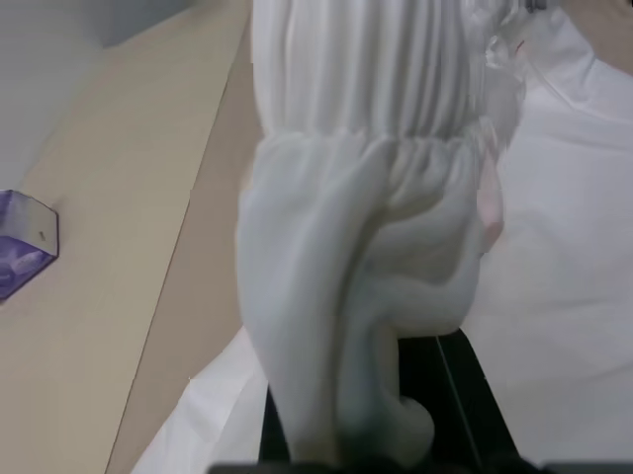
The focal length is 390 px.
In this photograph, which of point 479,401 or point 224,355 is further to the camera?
point 224,355

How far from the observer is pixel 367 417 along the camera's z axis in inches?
2.61

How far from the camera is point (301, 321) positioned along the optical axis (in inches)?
2.47

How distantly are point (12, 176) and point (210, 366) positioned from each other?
1.790 feet

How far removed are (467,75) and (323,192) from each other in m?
0.035

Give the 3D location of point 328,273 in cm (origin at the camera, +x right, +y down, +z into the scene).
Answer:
(0.2, 0.6, 6.3)

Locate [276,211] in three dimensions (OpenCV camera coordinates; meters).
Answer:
(-0.006, -0.004, 0.065)

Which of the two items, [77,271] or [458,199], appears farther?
[77,271]

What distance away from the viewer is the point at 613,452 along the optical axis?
5.60 inches

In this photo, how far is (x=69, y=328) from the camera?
1.110ft

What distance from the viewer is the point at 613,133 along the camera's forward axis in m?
0.208

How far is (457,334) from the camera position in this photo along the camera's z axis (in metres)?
0.075

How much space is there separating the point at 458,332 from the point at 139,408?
0.248 metres

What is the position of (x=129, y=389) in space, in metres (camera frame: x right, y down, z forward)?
(-0.129, 0.106, 0.267)

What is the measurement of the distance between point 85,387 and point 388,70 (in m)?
0.323

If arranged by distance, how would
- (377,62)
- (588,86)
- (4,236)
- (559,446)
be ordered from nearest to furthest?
(377,62), (559,446), (588,86), (4,236)

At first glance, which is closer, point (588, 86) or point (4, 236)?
point (588, 86)

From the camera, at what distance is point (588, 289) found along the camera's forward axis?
0.577ft

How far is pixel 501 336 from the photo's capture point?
0.593 feet

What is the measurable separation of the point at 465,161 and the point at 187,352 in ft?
0.789

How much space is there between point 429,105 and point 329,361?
4.7 cm

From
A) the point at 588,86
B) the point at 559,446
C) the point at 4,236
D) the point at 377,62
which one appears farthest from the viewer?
the point at 4,236

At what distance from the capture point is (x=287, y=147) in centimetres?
6.7
